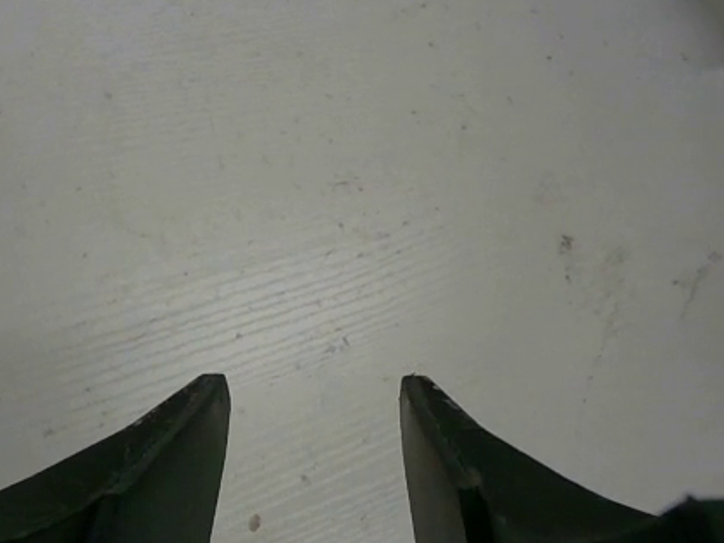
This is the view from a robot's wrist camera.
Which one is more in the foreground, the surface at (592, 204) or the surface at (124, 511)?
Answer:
surface at (124, 511)
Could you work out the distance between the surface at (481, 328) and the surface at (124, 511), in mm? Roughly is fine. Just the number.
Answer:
236
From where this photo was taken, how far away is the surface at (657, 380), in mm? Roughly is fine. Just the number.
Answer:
329
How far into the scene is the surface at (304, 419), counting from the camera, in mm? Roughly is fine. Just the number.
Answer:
256
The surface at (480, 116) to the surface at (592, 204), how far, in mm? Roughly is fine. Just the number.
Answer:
73
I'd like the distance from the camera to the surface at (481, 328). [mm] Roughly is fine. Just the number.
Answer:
301
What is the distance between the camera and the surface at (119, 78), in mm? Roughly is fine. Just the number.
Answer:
276
